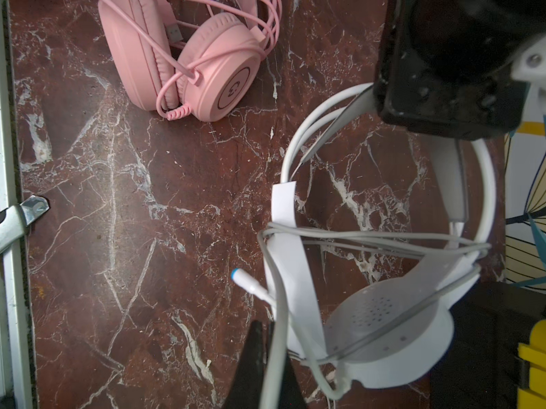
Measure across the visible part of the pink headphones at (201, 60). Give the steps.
Actual size ≈ 13.7 cm
Endpoints: (114, 60), (261, 60)
Size in pixels = 261 − 114 = 147 px
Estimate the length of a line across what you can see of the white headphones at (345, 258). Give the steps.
Actual size ≈ 15.0 cm
Endpoints: (268, 224), (451, 305)
Size in pixels = √((451 − 268)² + (305 − 224)²) = 200 px
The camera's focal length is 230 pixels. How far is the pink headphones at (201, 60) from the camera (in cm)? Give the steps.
Depth = focal length × actual size ÷ size in pixels = 230 × 13.7 ÷ 147 = 21.4 cm
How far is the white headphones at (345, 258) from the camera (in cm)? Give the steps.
Depth = focal length × actual size ÷ size in pixels = 230 × 15.0 ÷ 200 = 17.2 cm
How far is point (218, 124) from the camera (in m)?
0.303
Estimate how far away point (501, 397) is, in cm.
26.0
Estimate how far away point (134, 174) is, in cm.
28.5
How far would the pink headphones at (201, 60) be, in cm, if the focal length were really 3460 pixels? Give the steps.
Depth = focal length × actual size ÷ size in pixels = 3460 × 13.7 ÷ 147 = 322.5 cm
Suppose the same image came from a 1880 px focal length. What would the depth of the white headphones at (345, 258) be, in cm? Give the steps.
Depth = focal length × actual size ÷ size in pixels = 1880 × 15.0 ÷ 200 = 141.0 cm
